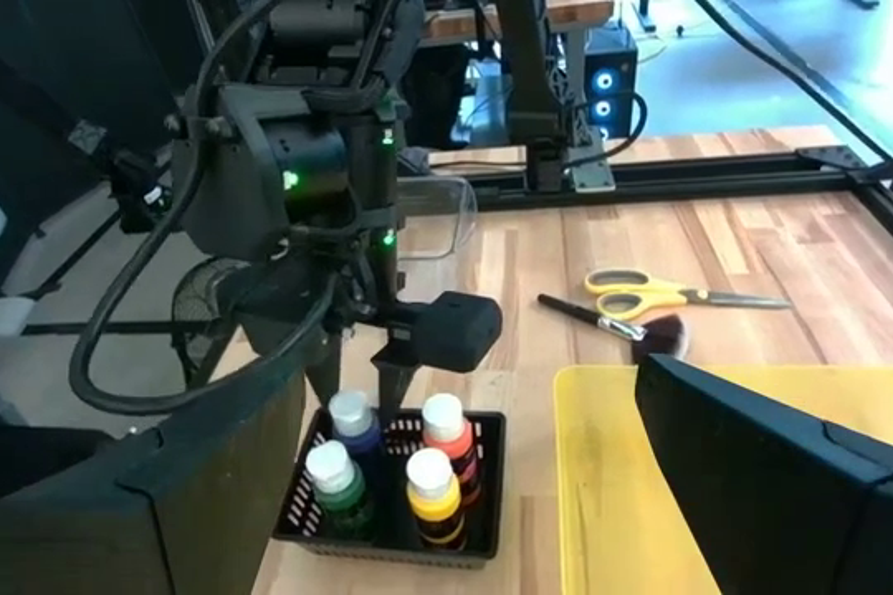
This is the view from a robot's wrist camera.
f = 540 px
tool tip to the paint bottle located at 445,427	10.2 inches
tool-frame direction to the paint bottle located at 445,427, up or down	down
